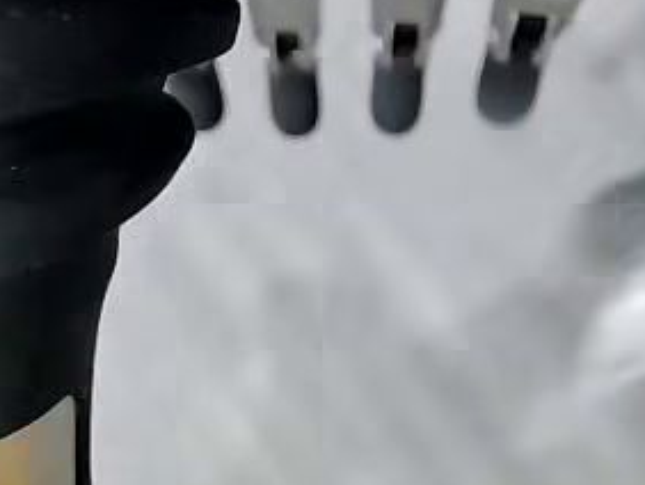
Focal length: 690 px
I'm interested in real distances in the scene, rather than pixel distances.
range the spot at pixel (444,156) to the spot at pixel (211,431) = 0.359 m
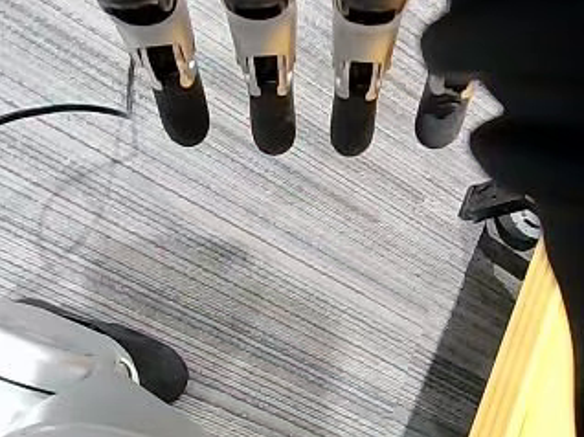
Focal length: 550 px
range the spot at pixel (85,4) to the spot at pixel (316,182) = 0.313 m
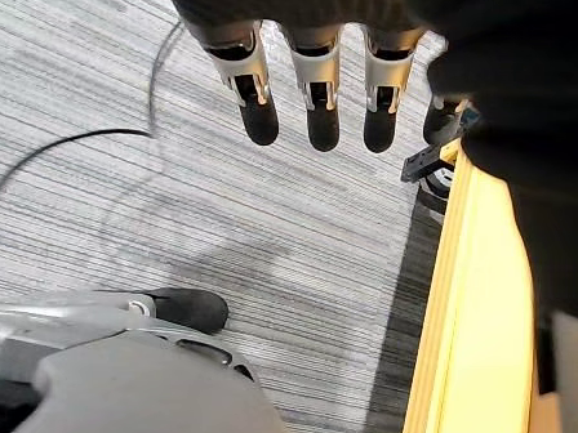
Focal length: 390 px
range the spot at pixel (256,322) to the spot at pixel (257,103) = 0.489 m
